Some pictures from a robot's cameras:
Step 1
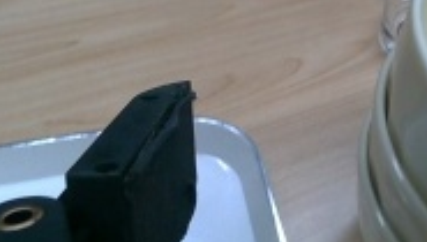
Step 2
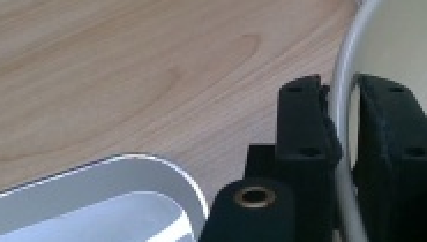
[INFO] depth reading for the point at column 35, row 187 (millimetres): 196
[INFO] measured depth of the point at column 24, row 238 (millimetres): 207
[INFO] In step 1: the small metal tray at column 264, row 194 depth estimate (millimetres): 206
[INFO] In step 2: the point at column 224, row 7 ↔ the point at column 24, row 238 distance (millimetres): 138
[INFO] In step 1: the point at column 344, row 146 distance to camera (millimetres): 251
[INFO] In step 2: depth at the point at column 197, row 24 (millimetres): 254
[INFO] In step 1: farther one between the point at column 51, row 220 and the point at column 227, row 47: point at column 227, row 47
